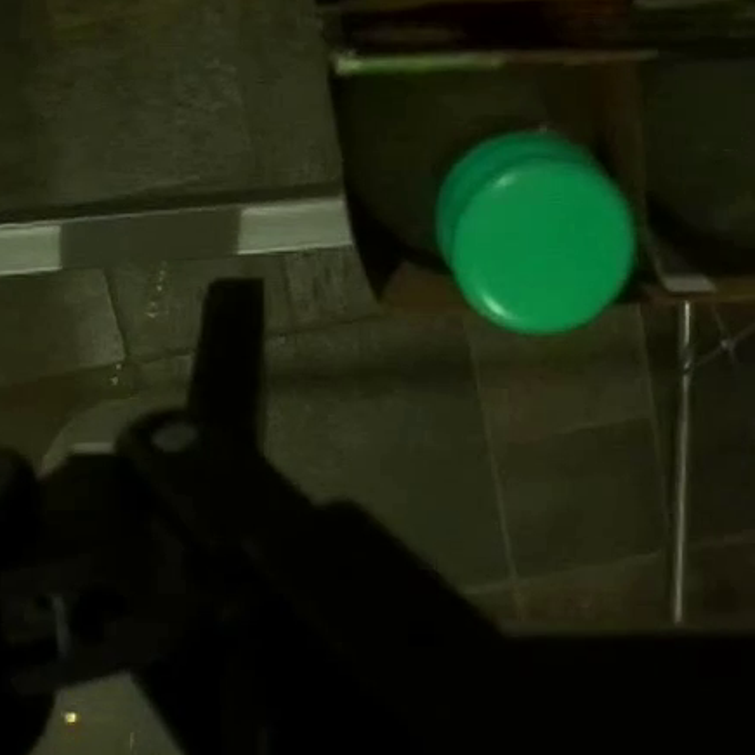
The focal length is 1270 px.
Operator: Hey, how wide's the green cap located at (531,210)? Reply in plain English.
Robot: The width of the green cap located at (531,210) is 0.024 m.
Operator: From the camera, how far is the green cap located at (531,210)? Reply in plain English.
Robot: The green cap located at (531,210) sits 0.170 m from the camera.
